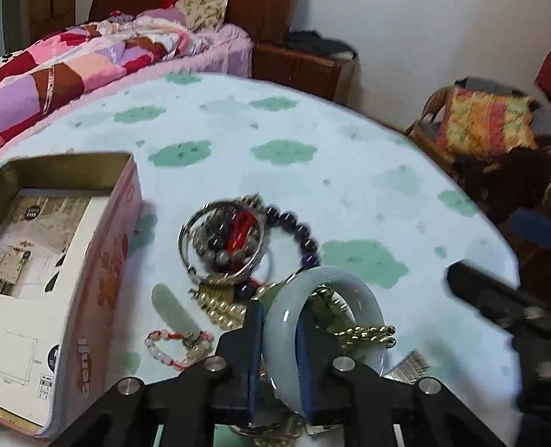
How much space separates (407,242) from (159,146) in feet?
0.854

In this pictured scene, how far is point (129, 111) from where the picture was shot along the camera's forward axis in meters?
0.323

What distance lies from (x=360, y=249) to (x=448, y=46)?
1.817 metres

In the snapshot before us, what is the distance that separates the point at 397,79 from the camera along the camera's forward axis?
1.533 meters

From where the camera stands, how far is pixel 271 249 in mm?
203

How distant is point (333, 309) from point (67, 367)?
13.3 centimetres

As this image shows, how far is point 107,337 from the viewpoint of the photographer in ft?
0.432

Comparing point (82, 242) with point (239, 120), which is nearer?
point (82, 242)

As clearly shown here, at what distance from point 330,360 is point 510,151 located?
1026 mm

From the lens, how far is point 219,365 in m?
0.075

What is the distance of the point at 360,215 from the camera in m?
0.237

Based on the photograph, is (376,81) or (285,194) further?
(376,81)

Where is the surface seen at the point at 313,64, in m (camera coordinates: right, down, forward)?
(0.205, -0.860, 1.344)

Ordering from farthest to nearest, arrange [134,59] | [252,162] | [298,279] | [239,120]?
1. [134,59]
2. [239,120]
3. [252,162]
4. [298,279]

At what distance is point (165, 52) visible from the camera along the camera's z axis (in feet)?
3.388

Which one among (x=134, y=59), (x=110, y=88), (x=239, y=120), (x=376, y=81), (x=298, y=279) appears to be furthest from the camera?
(x=376, y=81)

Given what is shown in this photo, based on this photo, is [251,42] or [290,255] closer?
[290,255]

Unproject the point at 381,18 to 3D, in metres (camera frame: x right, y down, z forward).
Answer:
(0.646, -1.271, 1.312)

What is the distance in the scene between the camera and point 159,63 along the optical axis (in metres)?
1.001

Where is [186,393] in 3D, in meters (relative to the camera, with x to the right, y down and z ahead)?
(-0.023, 0.044, 0.061)

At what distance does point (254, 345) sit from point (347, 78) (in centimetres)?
171.7

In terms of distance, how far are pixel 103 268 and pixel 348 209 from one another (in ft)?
0.641

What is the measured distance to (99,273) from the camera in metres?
0.132
